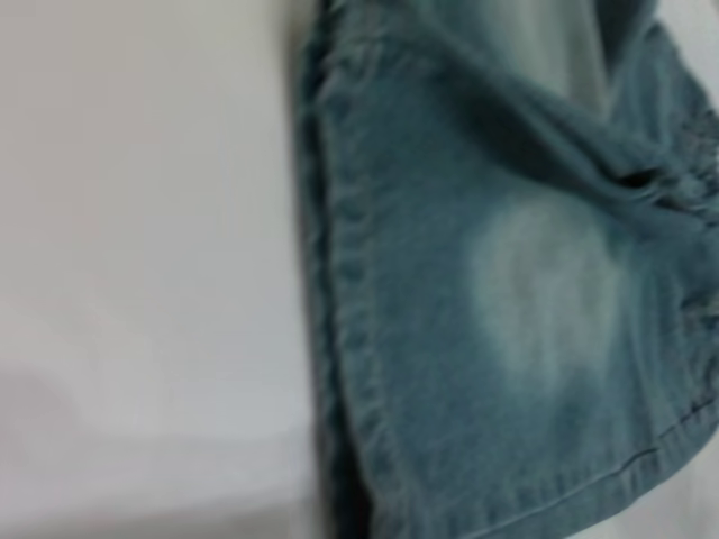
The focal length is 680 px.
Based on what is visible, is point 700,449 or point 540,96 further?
point 700,449

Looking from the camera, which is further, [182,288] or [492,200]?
[492,200]

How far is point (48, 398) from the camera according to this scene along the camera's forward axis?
13.6 cm

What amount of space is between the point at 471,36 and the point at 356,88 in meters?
0.088

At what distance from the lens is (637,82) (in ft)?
1.462

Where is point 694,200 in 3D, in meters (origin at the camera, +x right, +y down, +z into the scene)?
(0.208, -0.044, 0.421)

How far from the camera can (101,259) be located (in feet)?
0.481

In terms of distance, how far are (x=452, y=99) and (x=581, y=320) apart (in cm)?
14.8

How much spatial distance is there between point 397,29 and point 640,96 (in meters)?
0.294

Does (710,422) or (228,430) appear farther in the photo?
(710,422)

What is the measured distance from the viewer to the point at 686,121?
52.6cm

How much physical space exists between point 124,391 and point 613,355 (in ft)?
0.959

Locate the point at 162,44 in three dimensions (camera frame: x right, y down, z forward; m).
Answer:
(-0.045, -0.054, 0.164)

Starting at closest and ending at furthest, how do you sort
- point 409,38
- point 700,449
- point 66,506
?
point 66,506, point 409,38, point 700,449

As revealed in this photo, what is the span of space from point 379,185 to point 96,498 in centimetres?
12.4

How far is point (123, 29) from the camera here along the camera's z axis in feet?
0.510

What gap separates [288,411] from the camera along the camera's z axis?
7.32 inches

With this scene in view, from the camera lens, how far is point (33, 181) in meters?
0.137

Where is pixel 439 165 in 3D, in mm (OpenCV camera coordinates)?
(32, -39, 250)

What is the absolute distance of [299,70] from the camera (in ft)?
0.653

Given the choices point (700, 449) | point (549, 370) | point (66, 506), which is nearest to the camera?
point (66, 506)

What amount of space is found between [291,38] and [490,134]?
107mm

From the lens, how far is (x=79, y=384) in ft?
0.462
